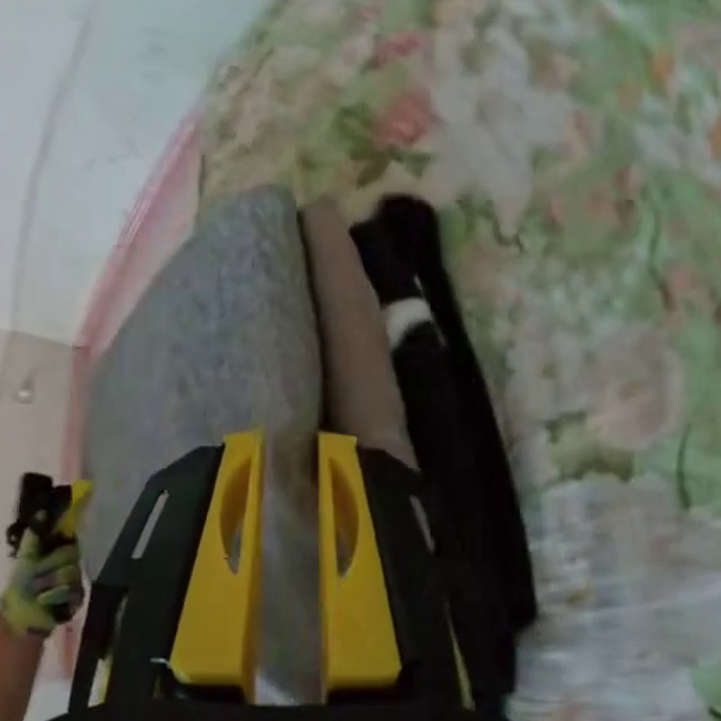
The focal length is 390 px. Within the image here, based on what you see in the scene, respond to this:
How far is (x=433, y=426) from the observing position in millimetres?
179

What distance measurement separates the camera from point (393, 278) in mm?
213

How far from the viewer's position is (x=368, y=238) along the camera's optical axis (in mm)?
229

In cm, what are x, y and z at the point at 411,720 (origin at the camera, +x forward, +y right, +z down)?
(3.9, 0.9, 4.8)

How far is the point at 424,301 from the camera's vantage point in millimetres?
209

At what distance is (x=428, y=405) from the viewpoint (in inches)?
7.20

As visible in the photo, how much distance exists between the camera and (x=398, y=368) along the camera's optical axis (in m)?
0.192

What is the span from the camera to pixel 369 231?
0.760ft

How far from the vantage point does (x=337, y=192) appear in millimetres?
333

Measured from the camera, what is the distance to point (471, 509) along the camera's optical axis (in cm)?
16.2
